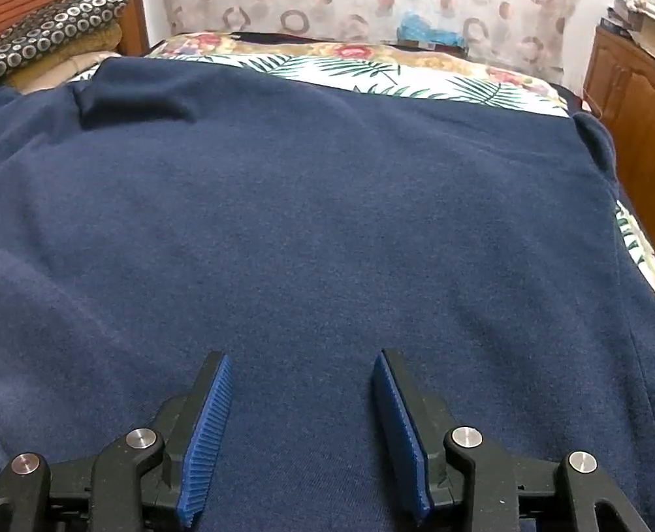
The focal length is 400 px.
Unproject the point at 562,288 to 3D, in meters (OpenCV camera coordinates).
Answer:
(0.090, 0.009, 0.136)

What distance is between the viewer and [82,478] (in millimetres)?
63

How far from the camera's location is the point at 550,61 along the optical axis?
1.623 m

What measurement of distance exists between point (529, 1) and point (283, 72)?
1.880 m

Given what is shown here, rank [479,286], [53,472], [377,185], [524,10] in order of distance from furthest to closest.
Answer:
[524,10] > [377,185] > [479,286] > [53,472]

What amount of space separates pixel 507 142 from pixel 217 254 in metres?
0.178

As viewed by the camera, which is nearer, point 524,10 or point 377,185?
point 377,185

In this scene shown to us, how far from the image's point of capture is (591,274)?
0.139m

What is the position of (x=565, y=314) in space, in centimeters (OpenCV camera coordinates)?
(8.6, 1.8, 12.6)

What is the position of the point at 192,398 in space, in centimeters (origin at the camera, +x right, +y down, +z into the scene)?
(-3.3, 3.3, 9.1)

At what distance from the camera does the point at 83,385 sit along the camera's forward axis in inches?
4.39

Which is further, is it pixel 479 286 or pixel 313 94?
pixel 313 94

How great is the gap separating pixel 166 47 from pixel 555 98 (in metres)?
1.349

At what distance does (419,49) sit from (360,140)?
4.262ft

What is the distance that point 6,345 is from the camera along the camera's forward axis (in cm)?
11.5

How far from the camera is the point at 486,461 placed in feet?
0.229

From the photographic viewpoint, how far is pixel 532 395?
109 mm

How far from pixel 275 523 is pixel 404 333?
72 mm

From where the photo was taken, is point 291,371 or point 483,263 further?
point 483,263

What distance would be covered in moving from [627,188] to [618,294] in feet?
5.517

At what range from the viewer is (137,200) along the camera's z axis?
0.183 m

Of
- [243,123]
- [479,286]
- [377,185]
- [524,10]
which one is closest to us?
[479,286]

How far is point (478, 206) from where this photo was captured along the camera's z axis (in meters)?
0.170
